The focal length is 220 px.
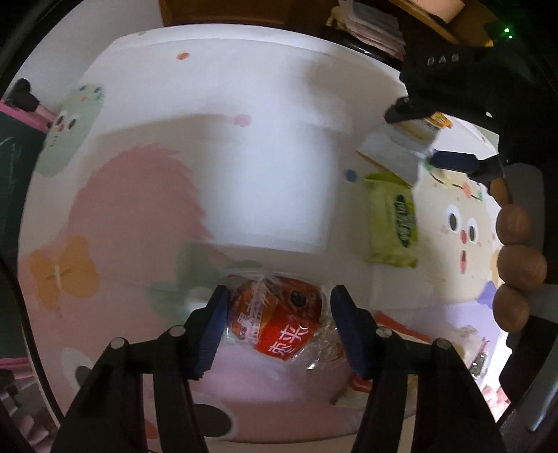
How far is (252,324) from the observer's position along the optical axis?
0.100 meters

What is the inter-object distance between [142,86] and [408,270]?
0.283 metres

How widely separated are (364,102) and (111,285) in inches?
10.10

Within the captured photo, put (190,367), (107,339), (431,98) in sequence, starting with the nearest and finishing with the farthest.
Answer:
1. (190,367)
2. (431,98)
3. (107,339)

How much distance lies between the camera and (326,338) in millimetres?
118

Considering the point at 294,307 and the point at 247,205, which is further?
the point at 247,205

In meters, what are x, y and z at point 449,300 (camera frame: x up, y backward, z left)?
(-0.063, -0.152, -0.167)

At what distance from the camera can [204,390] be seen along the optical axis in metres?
0.117

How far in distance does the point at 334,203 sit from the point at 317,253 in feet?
0.120

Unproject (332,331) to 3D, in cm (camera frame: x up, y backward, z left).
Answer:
(-5.7, -11.8, -3.3)

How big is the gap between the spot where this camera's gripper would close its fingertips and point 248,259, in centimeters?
2.7

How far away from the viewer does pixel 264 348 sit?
0.104m

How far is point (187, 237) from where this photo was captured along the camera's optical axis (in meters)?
0.127

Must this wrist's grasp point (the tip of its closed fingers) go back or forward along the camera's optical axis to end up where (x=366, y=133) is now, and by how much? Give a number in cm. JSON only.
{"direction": "forward", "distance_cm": 2.4}

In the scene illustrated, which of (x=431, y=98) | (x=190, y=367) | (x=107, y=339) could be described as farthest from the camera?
(x=107, y=339)

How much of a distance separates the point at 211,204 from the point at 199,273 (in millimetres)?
44

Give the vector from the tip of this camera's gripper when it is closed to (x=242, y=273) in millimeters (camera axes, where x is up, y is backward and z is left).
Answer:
(12, 2, 21)

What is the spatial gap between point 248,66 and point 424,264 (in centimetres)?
23.1

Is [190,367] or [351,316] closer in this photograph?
[190,367]

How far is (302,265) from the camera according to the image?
0.443ft

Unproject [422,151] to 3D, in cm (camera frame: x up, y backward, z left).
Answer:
(6.8, -13.3, -11.6)

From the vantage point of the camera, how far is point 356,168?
14.9 cm

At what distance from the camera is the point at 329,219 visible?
14.1 cm

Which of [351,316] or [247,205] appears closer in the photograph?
[351,316]

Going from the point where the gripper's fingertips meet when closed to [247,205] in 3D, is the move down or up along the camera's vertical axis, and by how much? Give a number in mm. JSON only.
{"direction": "up", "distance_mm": 54}

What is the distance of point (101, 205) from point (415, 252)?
0.771ft

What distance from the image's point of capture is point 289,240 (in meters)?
0.136
